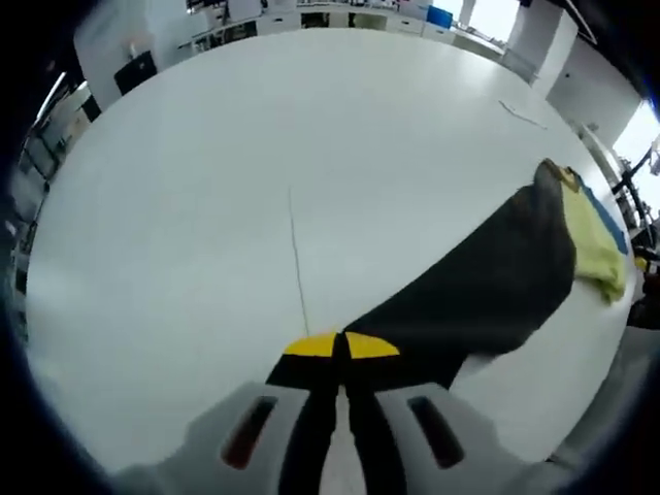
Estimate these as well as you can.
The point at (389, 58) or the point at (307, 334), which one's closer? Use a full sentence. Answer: Comparing the point at (307, 334) with the point at (389, 58), the nearer to the camera is the point at (307, 334).
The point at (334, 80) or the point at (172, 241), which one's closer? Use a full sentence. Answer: Comparing the point at (172, 241) with the point at (334, 80), the nearer to the camera is the point at (172, 241).
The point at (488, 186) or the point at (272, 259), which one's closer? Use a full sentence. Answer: Comparing the point at (272, 259) with the point at (488, 186), the nearer to the camera is the point at (272, 259).
